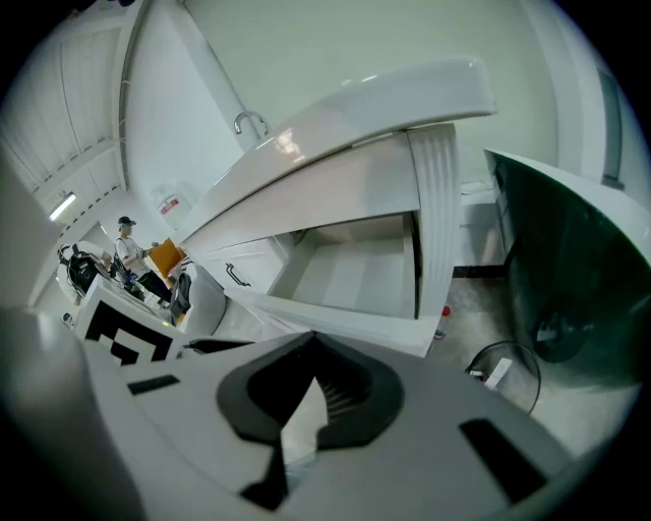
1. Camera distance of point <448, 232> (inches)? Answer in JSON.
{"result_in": 6.5}
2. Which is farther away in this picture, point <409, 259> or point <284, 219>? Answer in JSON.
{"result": "point <284, 219>"}
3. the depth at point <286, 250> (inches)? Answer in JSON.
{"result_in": 14.1}
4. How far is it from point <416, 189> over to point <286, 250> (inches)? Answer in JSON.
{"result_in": 11.4}
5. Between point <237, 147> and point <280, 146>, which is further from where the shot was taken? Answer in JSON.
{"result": "point <237, 147>"}
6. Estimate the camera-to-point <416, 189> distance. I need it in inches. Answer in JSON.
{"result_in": 5.9}
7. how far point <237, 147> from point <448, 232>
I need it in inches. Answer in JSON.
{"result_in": 37.6}
